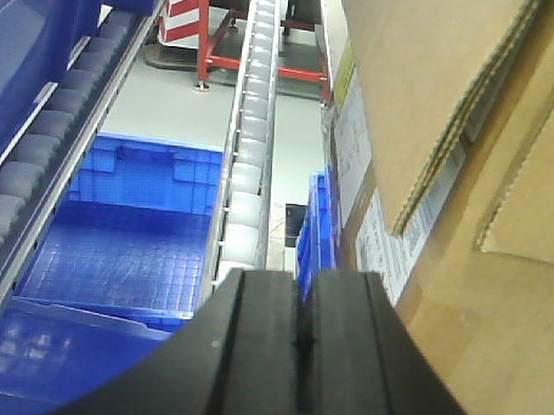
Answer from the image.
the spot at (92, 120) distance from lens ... 507 mm
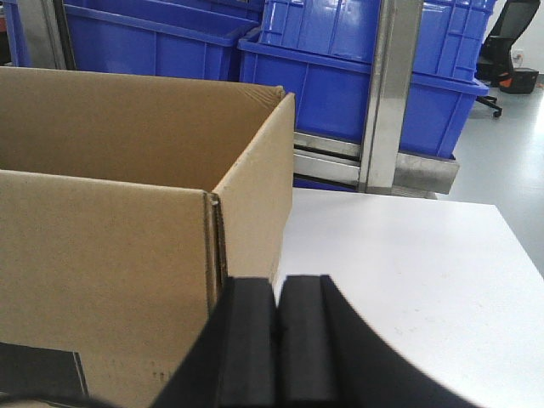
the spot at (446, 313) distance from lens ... 529 mm
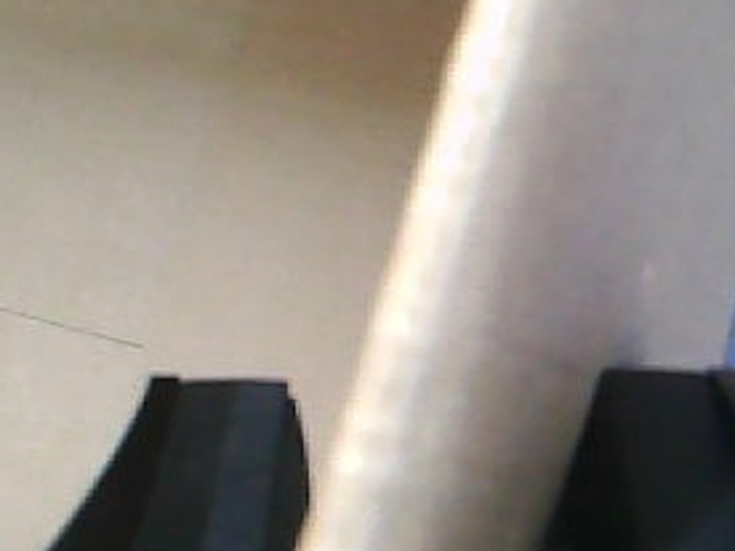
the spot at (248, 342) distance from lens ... 335 mm
